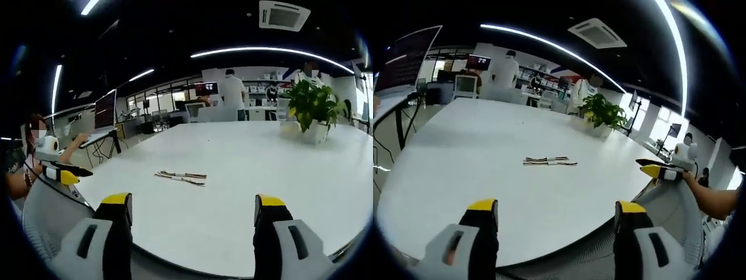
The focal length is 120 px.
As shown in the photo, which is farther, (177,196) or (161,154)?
(161,154)

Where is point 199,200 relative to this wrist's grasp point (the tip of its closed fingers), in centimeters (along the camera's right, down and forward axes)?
(0.9, 8.2, 13.8)

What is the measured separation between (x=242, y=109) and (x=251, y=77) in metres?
3.668

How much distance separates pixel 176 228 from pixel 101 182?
35.8 cm

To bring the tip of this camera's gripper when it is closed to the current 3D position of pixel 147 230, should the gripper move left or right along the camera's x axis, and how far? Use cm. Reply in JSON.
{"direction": "left", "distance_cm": 9.9}

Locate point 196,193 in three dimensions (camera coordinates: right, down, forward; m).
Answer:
(0.015, 0.130, 0.293)

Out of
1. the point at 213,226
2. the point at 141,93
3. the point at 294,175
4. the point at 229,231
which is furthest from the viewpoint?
the point at 141,93

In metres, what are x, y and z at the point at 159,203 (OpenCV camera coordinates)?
(-0.077, 0.150, 0.267)

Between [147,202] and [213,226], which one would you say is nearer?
[213,226]

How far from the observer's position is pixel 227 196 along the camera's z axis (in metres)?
0.263

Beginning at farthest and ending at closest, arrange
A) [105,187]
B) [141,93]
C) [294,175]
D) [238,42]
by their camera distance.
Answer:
1. [141,93]
2. [238,42]
3. [105,187]
4. [294,175]

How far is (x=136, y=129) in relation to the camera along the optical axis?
4859mm

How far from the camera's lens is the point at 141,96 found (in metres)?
5.946

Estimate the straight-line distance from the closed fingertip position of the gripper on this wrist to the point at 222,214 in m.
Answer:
0.138

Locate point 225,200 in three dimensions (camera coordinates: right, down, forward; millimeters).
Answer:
(78, 134, 250)

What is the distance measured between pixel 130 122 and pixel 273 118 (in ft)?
16.456

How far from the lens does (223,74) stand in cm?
493.9

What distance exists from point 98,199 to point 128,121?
195.12 inches

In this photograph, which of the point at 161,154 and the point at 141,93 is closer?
the point at 161,154

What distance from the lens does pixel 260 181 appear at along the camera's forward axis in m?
0.286

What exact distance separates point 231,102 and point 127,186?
8.796ft

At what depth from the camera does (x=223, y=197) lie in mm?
263

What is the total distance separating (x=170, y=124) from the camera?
15.483 ft

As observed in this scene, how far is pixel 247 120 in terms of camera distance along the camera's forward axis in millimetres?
2723

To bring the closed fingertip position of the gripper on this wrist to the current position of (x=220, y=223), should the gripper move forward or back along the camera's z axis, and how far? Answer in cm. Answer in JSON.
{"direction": "forward", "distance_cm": 6.6}

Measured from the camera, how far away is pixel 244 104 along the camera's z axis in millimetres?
2733

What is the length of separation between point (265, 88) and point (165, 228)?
6411 millimetres
